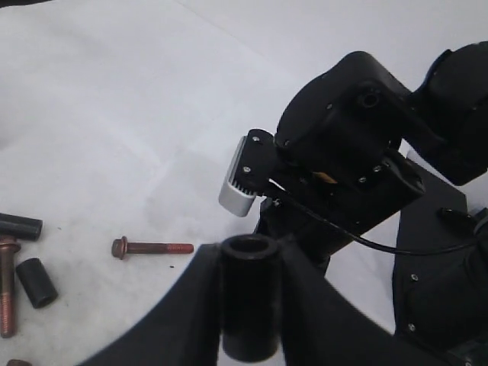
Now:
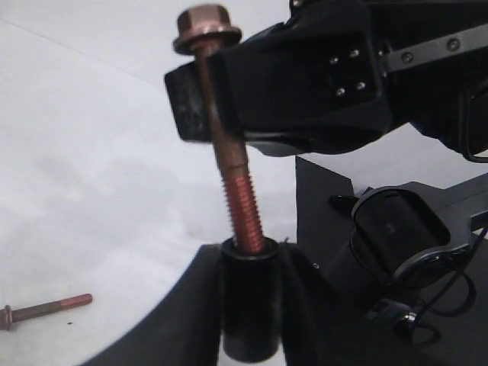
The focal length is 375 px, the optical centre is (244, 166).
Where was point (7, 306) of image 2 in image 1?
[124, 237]
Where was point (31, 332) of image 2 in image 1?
[139, 265]
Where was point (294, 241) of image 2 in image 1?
[393, 246]
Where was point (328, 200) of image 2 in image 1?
[436, 211]
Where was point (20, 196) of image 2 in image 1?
[145, 143]
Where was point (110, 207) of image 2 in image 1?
[219, 170]
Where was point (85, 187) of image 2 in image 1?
[199, 147]
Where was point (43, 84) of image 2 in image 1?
[175, 46]
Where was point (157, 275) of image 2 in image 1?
hidden
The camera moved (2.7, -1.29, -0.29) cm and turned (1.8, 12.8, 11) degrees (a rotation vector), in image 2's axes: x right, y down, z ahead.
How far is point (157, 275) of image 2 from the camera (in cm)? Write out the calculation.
In image 1: hidden, so can't triangulate
Depth by eye ~ 38.7 cm
